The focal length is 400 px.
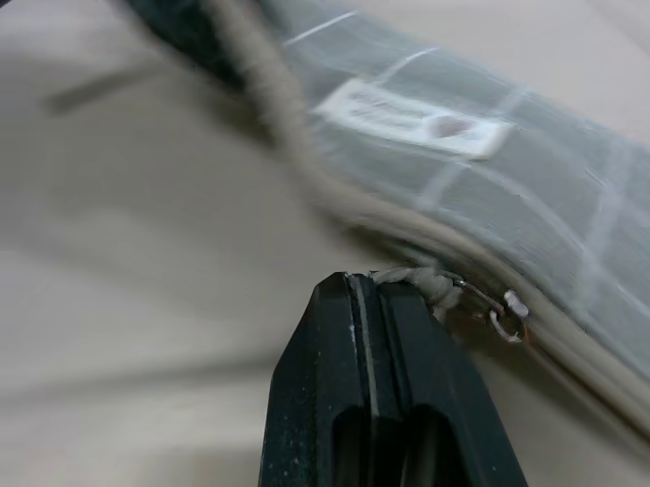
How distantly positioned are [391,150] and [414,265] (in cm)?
3.3

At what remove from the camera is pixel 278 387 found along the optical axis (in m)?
0.062

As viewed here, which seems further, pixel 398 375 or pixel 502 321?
pixel 502 321

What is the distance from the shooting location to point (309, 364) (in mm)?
63

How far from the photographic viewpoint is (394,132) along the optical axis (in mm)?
108

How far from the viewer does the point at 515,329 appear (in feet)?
0.264

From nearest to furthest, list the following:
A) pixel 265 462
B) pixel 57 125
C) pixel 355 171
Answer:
pixel 265 462 → pixel 355 171 → pixel 57 125

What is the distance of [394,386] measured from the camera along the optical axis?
61 millimetres

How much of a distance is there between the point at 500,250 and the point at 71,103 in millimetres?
160

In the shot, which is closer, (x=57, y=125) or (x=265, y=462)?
(x=265, y=462)

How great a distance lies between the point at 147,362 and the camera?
10.6 centimetres

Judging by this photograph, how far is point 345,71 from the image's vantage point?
5.08 inches

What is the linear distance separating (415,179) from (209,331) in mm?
68

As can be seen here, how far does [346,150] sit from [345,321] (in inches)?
2.04

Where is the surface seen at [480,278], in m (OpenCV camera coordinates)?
(0.033, 0.007, 0.082)

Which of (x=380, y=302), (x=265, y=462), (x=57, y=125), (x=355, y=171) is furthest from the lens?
(x=57, y=125)

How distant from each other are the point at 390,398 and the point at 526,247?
51mm

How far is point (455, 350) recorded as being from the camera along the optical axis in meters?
0.066

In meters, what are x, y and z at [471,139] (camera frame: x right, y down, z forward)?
(0.042, -0.029, 0.110)

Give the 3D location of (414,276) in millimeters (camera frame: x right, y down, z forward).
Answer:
(19, 7, 79)

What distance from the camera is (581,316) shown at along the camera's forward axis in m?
0.081
